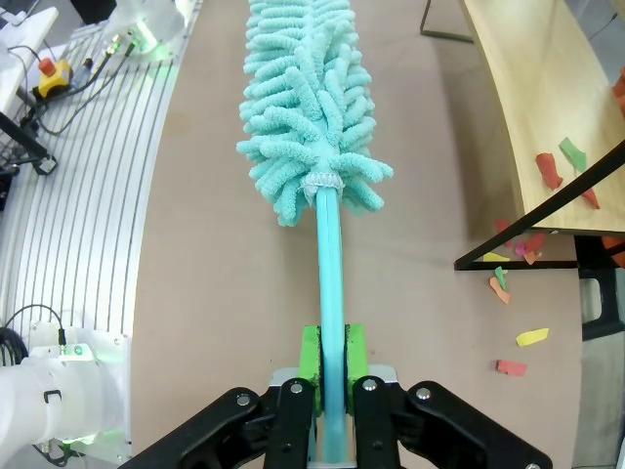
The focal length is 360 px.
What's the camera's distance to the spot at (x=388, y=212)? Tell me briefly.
Approximately 16.0 in.
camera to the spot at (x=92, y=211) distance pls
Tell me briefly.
I'd estimate 23.7 in.
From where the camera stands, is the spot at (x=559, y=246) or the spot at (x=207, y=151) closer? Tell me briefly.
That would be the spot at (x=559, y=246).
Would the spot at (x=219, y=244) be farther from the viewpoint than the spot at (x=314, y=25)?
yes
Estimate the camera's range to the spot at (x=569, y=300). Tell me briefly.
The depth is 13.5 in.
